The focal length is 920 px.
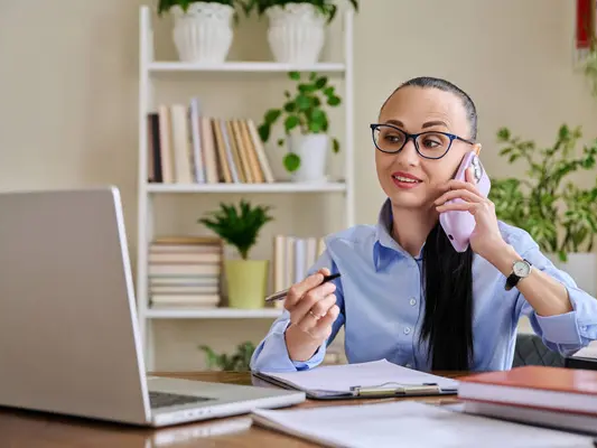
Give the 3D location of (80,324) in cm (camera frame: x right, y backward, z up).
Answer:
(-24, -100, -11)

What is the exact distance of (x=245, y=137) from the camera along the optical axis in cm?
317

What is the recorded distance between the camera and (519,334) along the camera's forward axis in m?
2.01

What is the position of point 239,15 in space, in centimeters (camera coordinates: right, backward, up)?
(-22, -340, 77)

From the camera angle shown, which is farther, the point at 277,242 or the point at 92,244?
the point at 277,242

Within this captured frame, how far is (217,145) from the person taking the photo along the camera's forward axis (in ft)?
10.4

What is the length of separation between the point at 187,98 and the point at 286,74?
1.24ft

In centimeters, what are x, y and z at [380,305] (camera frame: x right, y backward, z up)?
(16, -182, -16)

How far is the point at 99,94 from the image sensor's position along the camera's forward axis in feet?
11.1

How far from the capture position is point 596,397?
0.93 metres

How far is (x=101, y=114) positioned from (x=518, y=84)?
1.54 m

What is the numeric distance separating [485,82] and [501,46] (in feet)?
0.48

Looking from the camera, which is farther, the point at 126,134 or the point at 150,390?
the point at 126,134

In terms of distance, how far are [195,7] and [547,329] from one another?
192 centimetres

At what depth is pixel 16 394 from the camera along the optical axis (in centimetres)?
113

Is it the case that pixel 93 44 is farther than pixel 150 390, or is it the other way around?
pixel 93 44

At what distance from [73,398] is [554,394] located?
535mm

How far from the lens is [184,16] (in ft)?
10.3

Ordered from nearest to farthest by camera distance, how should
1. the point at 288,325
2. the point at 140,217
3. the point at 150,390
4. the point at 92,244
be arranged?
the point at 92,244 → the point at 150,390 → the point at 288,325 → the point at 140,217

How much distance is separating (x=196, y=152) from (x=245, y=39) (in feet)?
1.73

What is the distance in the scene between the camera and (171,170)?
3153mm

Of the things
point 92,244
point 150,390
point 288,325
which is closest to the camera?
point 92,244

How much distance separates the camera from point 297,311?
4.62 feet
